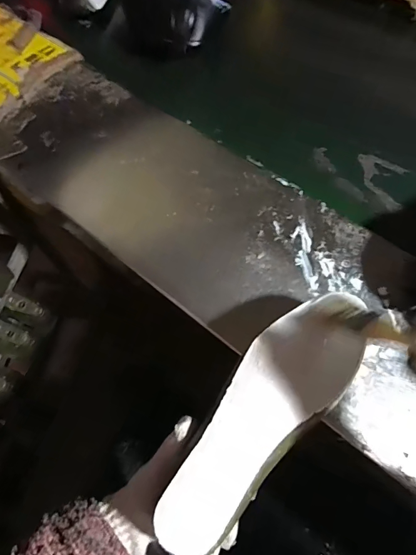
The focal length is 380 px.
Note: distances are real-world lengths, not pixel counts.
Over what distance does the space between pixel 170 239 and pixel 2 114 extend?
35.4 cm

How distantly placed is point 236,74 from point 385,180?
363mm

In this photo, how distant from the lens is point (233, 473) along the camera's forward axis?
0.30 metres

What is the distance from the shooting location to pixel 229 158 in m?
0.51

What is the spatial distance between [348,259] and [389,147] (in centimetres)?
42.0

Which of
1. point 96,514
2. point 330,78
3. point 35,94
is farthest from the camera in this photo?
point 330,78

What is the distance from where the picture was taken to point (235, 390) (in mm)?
311

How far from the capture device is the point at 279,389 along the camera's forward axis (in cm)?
30.9

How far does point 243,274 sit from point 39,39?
0.56 meters

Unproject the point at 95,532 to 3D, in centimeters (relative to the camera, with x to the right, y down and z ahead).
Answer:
(-9.3, 21.1, 31.6)

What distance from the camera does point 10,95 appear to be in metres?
0.57

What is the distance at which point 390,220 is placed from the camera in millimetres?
481

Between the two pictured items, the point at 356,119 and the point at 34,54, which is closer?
the point at 34,54

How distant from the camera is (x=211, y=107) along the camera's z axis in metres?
0.76

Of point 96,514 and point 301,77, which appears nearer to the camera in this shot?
point 96,514

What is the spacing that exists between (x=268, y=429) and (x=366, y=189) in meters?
0.36

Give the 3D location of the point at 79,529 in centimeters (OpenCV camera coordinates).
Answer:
(-10.6, 20.8, 31.4)

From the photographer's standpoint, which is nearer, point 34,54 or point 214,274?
point 214,274

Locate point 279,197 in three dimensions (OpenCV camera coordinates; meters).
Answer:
(0.092, -0.102, 0.477)

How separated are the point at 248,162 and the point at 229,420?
1.111 feet

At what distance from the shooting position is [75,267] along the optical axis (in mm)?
1075

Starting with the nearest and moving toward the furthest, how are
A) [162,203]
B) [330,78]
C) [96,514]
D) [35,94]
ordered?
[96,514], [162,203], [35,94], [330,78]

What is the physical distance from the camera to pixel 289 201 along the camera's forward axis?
18.66 inches
